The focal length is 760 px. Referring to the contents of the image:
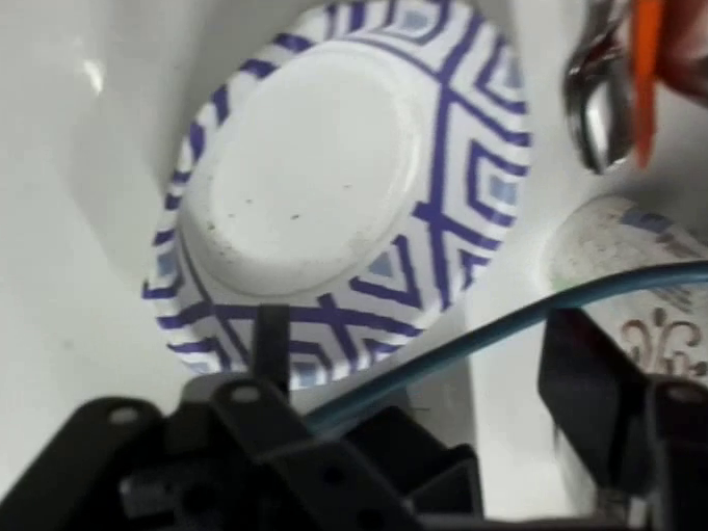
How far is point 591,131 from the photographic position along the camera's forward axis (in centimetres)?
35.1

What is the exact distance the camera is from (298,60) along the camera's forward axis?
0.26 meters

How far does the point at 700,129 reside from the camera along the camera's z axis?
1.361ft

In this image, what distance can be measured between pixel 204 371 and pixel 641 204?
0.27 metres

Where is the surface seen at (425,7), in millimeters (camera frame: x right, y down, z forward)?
(22, -81, 242)

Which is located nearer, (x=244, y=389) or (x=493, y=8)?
(x=244, y=389)

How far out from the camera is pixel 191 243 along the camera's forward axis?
272mm

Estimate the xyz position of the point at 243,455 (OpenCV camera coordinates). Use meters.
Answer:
(-0.015, 0.027, 0.105)

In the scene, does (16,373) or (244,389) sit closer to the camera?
(244,389)

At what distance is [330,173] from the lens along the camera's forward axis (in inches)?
11.55

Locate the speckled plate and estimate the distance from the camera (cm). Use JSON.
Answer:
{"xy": [314, 171], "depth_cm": 28.9}

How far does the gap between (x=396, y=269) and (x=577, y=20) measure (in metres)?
0.13

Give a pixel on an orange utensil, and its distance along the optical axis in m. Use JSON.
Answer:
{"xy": [649, 28], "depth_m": 0.331}

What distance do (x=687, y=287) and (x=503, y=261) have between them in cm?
8.5

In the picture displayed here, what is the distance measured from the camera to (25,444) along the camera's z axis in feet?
0.94

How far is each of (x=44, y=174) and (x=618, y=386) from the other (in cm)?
17.6

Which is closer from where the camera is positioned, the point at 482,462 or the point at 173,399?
the point at 173,399

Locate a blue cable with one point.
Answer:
(491,332)

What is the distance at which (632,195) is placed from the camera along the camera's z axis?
0.41 m

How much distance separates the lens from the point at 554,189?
37.7cm
